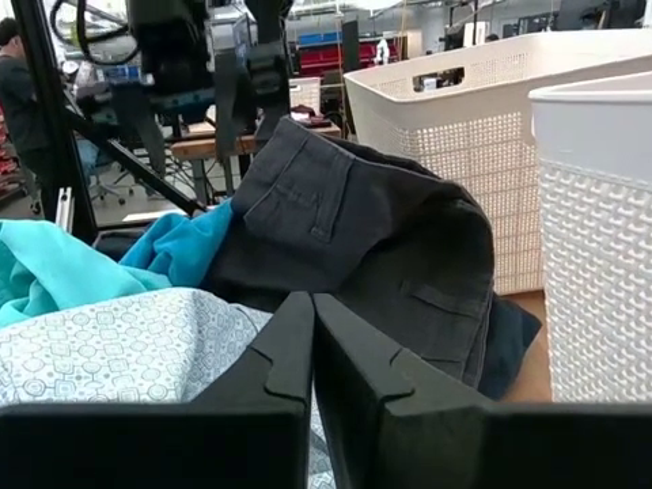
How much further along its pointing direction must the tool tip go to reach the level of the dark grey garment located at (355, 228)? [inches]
9.3
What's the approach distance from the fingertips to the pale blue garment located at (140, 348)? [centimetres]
7.8
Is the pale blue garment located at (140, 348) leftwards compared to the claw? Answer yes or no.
yes
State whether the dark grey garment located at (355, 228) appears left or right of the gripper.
right
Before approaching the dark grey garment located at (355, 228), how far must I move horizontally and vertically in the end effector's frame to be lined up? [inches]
right: 2.2, down: 2.1
